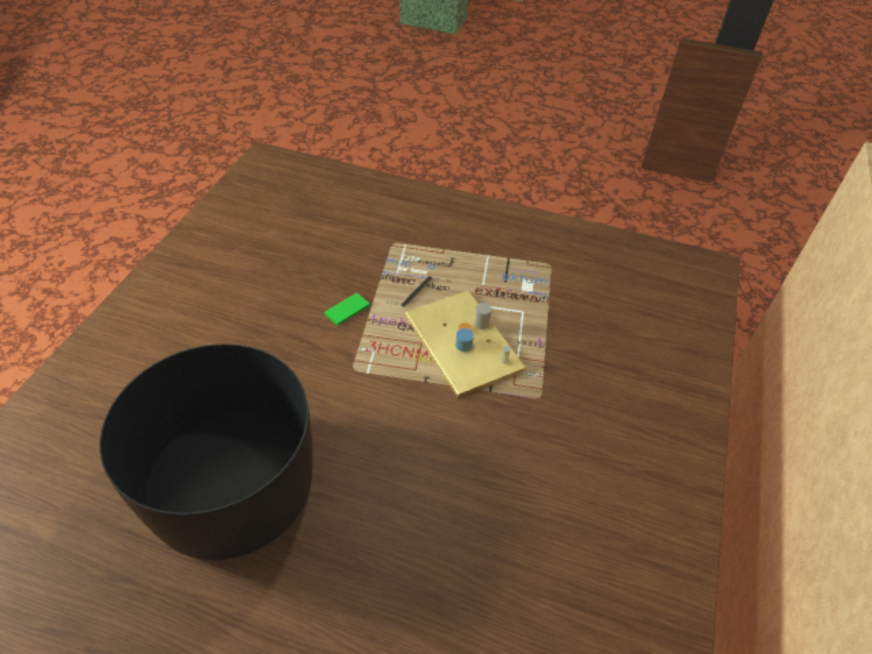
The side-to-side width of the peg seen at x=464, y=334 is 27 mm.
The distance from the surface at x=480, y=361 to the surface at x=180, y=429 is 447 mm.
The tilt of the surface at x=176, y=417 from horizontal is 84°.
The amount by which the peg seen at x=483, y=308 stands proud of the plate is 37 mm.
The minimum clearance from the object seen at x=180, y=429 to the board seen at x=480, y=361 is 230 mm.
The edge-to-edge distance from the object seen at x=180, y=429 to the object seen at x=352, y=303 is 195 mm.
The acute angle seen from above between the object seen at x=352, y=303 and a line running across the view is 43°.
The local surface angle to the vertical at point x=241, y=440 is 90°.
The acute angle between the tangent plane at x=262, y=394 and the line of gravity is 5°.
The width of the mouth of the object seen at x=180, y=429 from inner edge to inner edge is 235 mm.
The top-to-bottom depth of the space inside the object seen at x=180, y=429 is 139 mm.
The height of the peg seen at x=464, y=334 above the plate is 25 mm.
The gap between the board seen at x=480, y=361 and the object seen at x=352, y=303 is 64 mm.
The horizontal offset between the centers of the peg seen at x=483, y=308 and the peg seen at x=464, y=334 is 55 mm.
